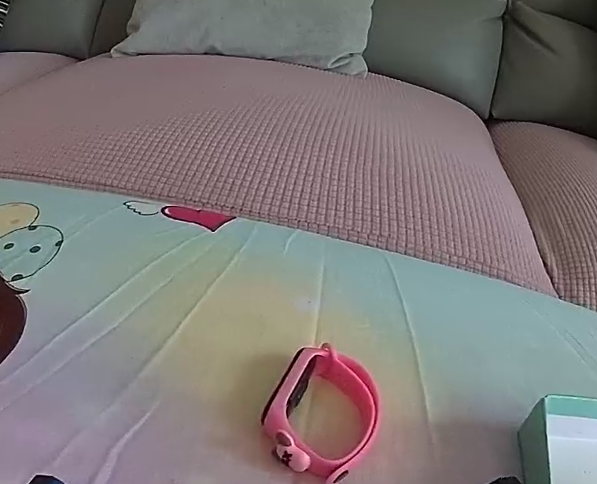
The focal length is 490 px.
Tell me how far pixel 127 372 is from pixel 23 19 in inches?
39.19

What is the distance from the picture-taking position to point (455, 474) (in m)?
0.195

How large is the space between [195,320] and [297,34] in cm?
57.7

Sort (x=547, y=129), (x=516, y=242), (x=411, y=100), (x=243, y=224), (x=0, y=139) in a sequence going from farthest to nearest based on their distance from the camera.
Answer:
1. (x=547, y=129)
2. (x=411, y=100)
3. (x=0, y=139)
4. (x=516, y=242)
5. (x=243, y=224)

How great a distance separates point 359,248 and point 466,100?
620 mm

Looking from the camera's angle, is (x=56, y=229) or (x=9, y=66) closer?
(x=56, y=229)

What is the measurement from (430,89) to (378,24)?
0.147m

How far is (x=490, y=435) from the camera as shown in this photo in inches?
8.41

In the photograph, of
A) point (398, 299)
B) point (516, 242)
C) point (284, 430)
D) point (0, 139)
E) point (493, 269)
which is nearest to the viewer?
point (284, 430)

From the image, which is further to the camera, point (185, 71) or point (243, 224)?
point (185, 71)

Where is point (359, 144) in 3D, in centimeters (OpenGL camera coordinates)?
(6.3, 10.1, -49.0)

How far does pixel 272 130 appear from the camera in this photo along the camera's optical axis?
0.492m

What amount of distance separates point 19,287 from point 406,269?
0.815 feet

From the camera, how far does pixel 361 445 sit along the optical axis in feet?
0.622

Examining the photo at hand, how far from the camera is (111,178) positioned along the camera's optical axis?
401 mm

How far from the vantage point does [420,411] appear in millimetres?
222

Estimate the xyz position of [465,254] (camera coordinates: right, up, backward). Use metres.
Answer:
(0.137, -0.006, -0.384)

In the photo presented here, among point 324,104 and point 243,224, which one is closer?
point 243,224

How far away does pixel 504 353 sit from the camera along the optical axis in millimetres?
263

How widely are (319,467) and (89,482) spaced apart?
0.322 ft

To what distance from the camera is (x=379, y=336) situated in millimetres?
261

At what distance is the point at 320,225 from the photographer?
386 millimetres

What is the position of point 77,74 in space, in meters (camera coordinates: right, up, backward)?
(-0.318, 0.265, -0.640)
